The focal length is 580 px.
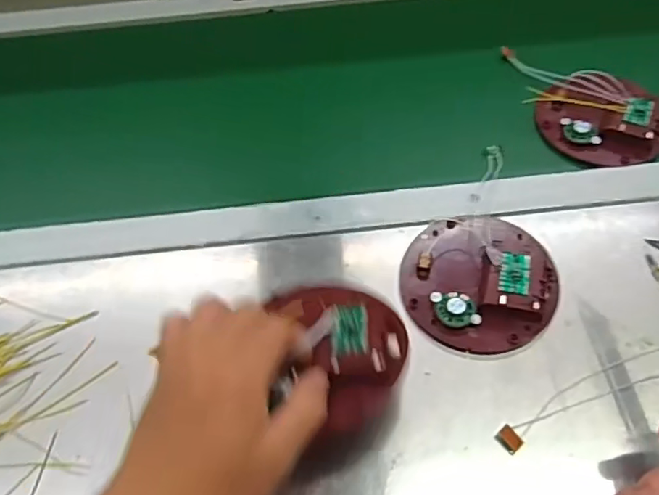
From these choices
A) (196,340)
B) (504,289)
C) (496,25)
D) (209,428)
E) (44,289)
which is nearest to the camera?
(209,428)

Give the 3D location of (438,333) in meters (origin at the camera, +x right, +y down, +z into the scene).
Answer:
(0.083, 0.065, 0.435)

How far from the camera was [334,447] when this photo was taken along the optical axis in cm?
41.3

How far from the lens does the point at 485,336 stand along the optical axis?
0.426 meters

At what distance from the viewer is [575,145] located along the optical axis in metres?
0.536

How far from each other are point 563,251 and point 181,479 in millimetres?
341

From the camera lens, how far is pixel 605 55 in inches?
38.02

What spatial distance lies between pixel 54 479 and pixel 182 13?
0.562 m

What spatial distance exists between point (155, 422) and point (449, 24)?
38.47 inches

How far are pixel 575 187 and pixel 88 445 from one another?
44.7 cm

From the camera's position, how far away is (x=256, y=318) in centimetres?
33.0

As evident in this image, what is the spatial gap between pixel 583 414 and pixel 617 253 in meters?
0.146

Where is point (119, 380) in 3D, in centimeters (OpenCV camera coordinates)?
(-15.7, 10.0, 44.1)

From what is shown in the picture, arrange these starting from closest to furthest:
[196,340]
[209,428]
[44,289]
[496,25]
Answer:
[209,428] < [196,340] < [44,289] < [496,25]

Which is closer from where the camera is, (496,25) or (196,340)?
(196,340)

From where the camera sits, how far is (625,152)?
1.712 ft

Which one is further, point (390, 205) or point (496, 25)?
point (496, 25)

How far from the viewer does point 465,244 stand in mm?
469

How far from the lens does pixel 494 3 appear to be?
1.022 m

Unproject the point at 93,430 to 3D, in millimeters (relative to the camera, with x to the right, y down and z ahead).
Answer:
(-167, 130, 419)

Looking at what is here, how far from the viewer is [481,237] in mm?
467

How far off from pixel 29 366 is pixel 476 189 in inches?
15.54

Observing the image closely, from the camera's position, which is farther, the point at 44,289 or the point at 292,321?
the point at 44,289
